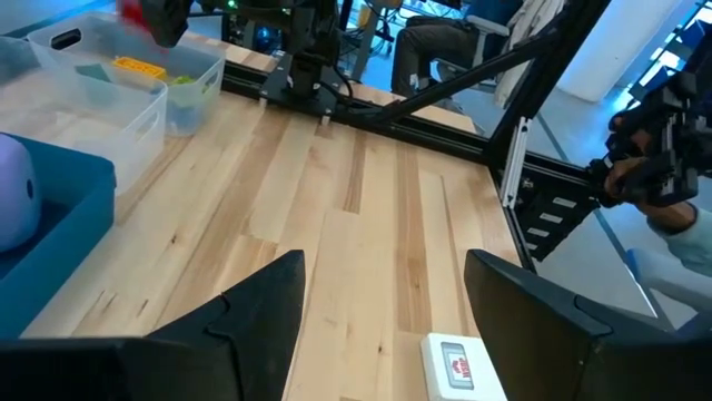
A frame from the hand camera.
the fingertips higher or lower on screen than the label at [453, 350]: Higher
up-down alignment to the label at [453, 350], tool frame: Down 19.1 centimeters
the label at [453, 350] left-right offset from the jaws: Right 7.9 centimeters
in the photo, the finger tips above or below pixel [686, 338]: Above
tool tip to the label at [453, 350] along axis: 17.6 centimeters
